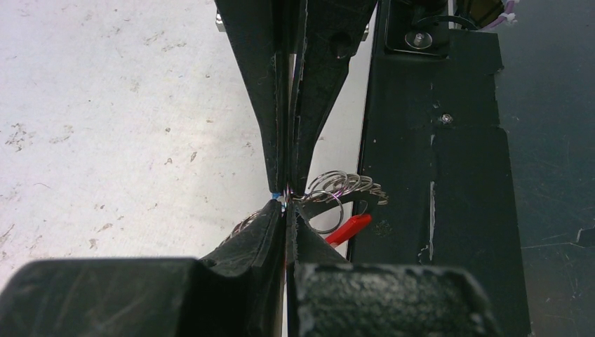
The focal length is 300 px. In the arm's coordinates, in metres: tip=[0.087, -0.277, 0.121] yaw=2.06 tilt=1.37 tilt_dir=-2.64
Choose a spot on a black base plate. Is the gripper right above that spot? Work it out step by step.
Black base plate: at (435, 176)
Going straight down, the gripper lands at: (294, 256)
Gap right in the picture ≈ 0.127 m
Gap up in the picture ≈ 0.072 m
Picture right, in the arm's axes = (cos(yaw), sin(yaw)) = (cos(2.06), sin(2.06)) = (-0.470, 0.883)
Picture up, in the arm's axes = (-sin(yaw), cos(yaw)) = (-0.883, -0.470)
Move = gap right × picture right + gap up × picture up = 0.127 × (-0.470, 0.883) + 0.072 × (-0.883, -0.470) = (-0.123, 0.078) m
New position = tip + move = (0.087, -0.277) + (-0.123, 0.078) = (-0.036, -0.199) m
Distance to move = √((-0.123)² + 0.078²) = 0.146 m
Lined up (within 0.02 m)? 0.146 ≥ 0.02, so no
